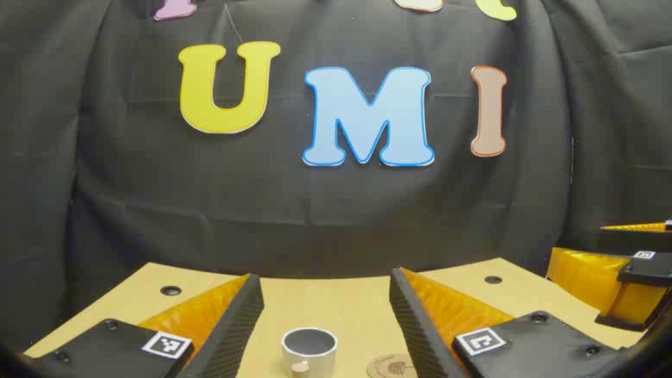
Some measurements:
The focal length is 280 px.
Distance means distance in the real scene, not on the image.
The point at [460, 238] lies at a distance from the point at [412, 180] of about 26.0 cm.
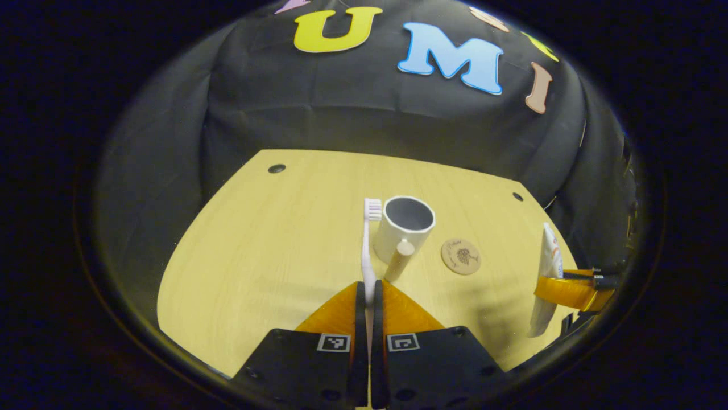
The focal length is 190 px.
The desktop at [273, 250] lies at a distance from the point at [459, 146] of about 70.7 cm.
